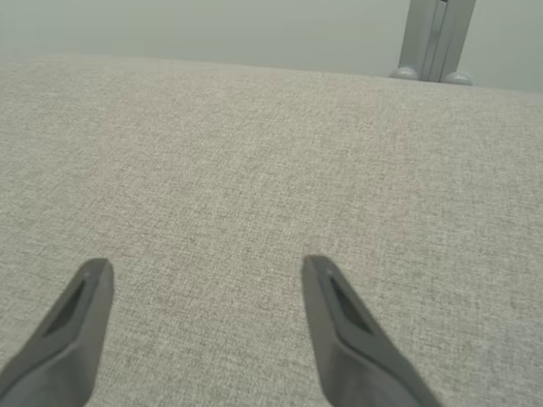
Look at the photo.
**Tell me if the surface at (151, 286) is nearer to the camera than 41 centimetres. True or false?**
True.

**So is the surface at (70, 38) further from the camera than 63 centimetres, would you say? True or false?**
True.

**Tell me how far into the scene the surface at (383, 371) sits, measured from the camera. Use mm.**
80 millimetres.

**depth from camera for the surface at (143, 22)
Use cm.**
78.8 centimetres.

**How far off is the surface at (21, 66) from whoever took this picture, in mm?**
398 millimetres.

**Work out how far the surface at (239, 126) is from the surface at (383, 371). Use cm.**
23.0 centimetres.

